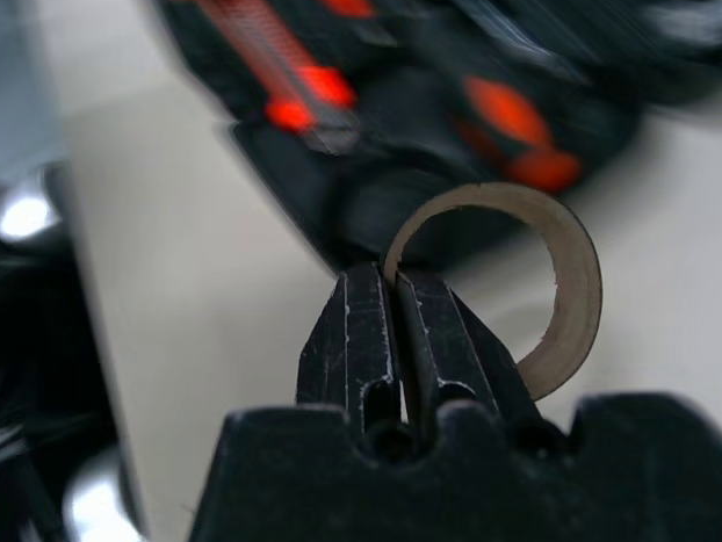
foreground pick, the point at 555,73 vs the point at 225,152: point at 555,73
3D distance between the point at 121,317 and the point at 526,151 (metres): 0.174
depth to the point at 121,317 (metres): 0.190
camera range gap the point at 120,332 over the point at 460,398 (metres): 0.124
